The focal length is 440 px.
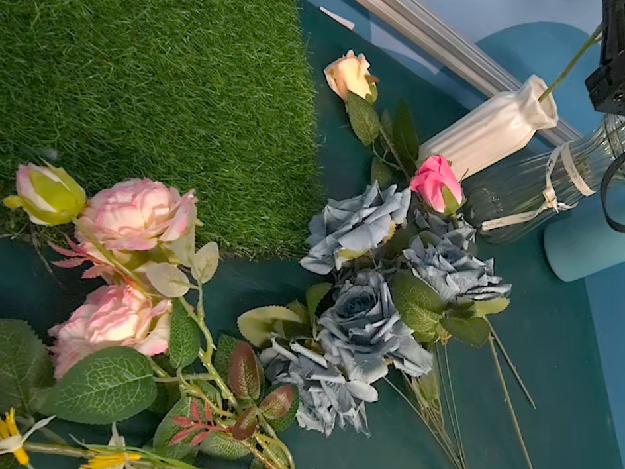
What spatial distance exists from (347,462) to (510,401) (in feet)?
0.817

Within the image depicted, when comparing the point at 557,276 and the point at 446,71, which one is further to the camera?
the point at 557,276

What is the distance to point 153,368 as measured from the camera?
300 millimetres

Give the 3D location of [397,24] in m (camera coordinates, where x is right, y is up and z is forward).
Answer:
(0.093, 0.210, 0.469)

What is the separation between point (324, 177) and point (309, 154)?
0.025m

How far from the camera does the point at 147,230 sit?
0.275 metres

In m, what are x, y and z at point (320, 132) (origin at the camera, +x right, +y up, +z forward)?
(0.011, 0.092, 0.443)

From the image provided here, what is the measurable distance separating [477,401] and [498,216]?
210mm

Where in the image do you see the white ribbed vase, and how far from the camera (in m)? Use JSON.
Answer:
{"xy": [482, 134], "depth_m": 0.425}

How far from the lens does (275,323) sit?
35.5 cm

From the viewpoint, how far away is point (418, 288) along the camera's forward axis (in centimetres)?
32.5

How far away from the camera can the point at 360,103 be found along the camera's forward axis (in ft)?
1.506

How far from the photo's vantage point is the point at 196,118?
1.220 feet

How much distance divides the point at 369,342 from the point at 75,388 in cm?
18.0

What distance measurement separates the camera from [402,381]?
0.418m

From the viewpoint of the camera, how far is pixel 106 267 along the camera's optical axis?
0.930 feet

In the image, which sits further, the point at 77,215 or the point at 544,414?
the point at 544,414

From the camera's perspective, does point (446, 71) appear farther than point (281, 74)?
Yes
